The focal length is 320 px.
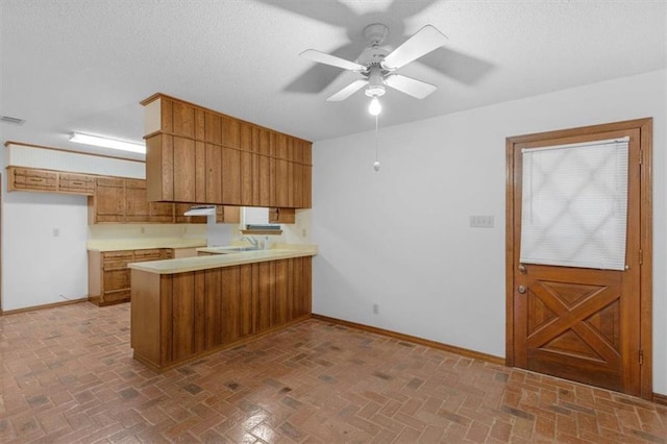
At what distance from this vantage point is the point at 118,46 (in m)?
2.08

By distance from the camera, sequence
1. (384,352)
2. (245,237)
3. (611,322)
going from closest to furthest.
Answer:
(611,322), (384,352), (245,237)

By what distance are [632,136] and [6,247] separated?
7636 mm

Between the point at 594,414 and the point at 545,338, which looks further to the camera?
the point at 545,338

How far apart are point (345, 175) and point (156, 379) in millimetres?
3048

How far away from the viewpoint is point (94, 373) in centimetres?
288

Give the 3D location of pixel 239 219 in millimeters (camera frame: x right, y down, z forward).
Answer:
(-1776, -49, 5980)

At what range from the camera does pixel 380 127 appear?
12.8ft

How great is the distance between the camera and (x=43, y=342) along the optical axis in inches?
143

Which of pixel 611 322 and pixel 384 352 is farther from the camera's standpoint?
pixel 384 352

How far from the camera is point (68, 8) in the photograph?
1.72 meters

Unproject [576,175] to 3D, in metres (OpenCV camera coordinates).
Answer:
(2.09, -0.40, 2.73)

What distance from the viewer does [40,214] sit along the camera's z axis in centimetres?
501

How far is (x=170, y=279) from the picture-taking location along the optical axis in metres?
3.01

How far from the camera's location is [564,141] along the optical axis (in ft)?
9.21

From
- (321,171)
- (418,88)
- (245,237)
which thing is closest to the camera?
(418,88)

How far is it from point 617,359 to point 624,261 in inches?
32.0

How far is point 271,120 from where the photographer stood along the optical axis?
11.9 feet

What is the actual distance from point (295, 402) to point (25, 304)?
5.06 m

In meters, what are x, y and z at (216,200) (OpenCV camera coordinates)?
(-1.26, -0.23, 3.41)

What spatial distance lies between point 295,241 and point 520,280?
3007 mm

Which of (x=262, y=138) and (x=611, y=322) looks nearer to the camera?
(x=611, y=322)

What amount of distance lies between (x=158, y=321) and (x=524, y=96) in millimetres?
3980
